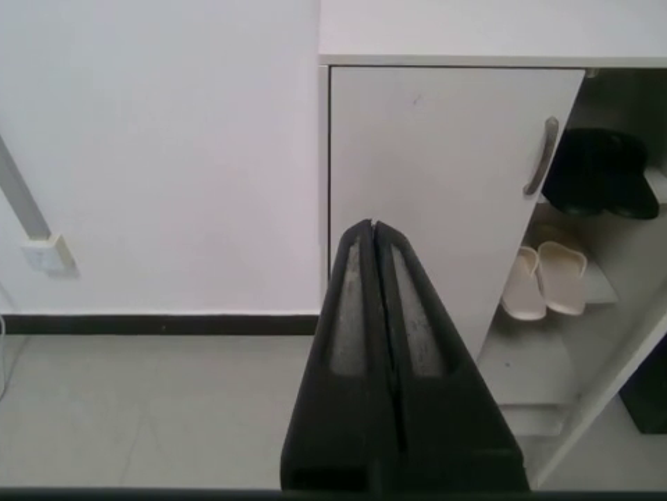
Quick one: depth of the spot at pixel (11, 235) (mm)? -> 1050 mm.
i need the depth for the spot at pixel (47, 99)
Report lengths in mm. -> 838 mm.
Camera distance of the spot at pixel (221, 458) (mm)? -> 1045 mm.
